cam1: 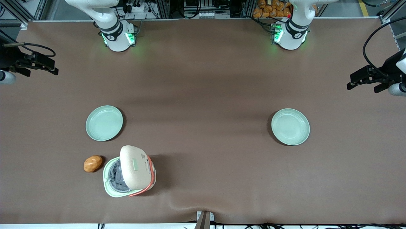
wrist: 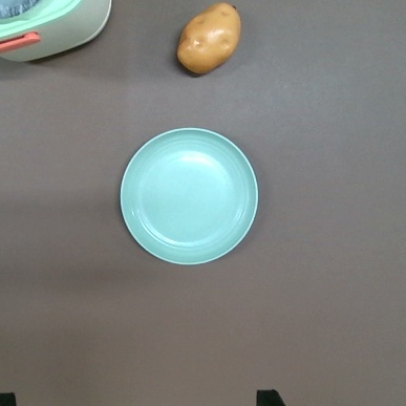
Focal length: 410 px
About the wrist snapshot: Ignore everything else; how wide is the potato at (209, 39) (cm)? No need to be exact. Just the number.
9
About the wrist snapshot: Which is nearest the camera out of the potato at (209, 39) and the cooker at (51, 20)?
cooker
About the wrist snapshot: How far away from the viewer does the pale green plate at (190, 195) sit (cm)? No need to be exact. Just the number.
60
